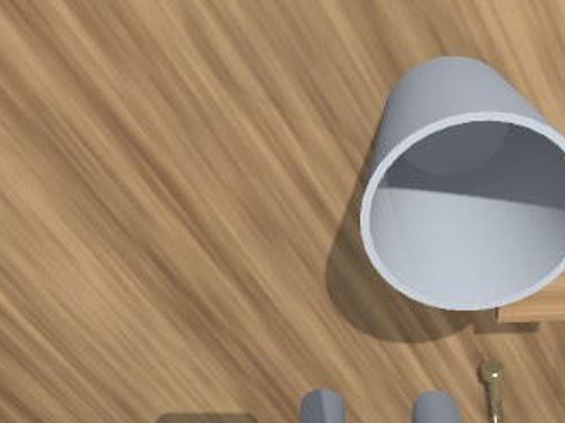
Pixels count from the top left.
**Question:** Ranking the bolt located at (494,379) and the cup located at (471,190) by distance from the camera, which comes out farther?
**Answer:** bolt

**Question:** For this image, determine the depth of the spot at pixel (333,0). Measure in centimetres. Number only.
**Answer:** 31.0

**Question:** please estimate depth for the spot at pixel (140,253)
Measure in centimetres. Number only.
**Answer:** 37.4

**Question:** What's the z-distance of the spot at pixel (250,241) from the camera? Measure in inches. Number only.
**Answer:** 14.5

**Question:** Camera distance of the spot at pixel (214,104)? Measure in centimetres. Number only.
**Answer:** 33.5

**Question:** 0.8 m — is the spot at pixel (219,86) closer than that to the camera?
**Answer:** yes

